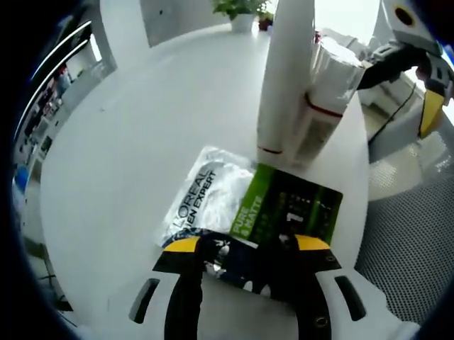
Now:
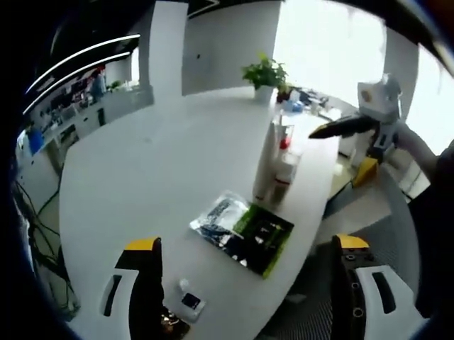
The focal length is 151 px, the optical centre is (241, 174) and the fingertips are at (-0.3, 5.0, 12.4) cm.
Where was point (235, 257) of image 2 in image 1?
[250, 286]
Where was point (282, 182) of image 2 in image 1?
[326, 112]
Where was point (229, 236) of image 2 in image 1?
[226, 248]
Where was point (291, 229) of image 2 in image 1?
[339, 205]
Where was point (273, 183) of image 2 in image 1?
[305, 116]
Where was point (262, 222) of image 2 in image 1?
[286, 202]
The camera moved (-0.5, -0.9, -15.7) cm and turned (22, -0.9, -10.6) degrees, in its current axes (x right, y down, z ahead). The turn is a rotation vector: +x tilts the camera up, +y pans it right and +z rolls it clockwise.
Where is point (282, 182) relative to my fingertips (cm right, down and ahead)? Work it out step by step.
In image 1: (326, 112)
Lens distortion: too large to triangulate
Estimated depth ≈ 24.2 cm
Right of the camera ≈ 6.8 cm
Down from the camera ≈ 1.3 cm
Offset = (right, down, depth) - fingertips = (6.8, 1.3, 24.2) - (-0.3, 5.0, 12.4) = (7.1, -3.7, 11.8) cm
Would the fingertips close on that exact spot? no
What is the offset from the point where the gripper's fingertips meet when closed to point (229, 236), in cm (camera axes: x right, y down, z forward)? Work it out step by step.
In image 1: (226, 248)
Lens distortion: small
With the camera's turn undone = (226, 248) rotated by (-22, 0.9, 10.6) degrees = (199, 335)
Parallax in y = 335 - 236 = 99 px
Pixels from centre = 335 - 174 = 161 px
Depth = (focal length × move down - pixels from centre × move ahead) / parallax = (151 × (-0.9) - 161 × (-15.7)) / 99 = (-135.9 - (-2527.7)) / 99 = 2391.8 / 99 = 24.2 cm
Right of the camera ≈ -2.0 cm
Down from the camera ≈ 10.5 cm
Offset = (right, down, depth) - fingertips = (-2.0, 10.5, 24.2) - (-0.3, 5.0, 12.4) = (-1.7, 5.5, 11.8) cm
Would the fingertips close on that exact spot? no
